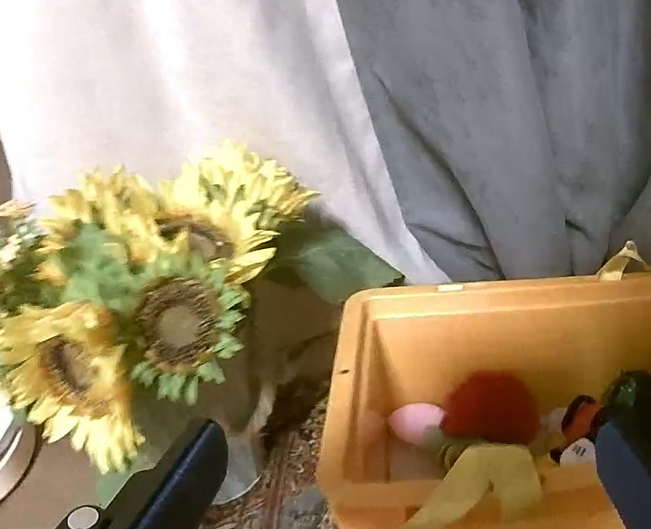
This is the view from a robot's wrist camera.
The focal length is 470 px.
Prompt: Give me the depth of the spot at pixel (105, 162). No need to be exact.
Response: Its depth is about 39cm.

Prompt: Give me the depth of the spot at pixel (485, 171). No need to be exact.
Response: Its depth is about 35cm.

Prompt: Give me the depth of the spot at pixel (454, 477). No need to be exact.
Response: Its depth is about 19cm.

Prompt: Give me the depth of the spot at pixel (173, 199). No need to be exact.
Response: Its depth is about 30cm.

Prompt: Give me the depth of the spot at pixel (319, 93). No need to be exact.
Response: Its depth is about 37cm.

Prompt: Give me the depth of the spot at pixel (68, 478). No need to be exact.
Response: Its depth is about 40cm.

